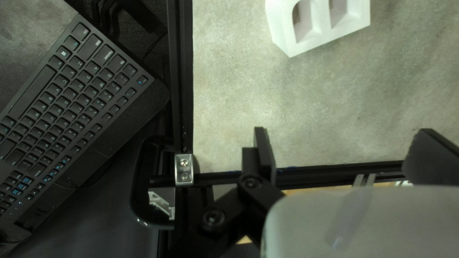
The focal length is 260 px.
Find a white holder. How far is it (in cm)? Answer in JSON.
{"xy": [317, 39], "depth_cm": 18.8}
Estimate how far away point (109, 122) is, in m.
0.42
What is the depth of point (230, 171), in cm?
30.5
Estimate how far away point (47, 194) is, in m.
0.49
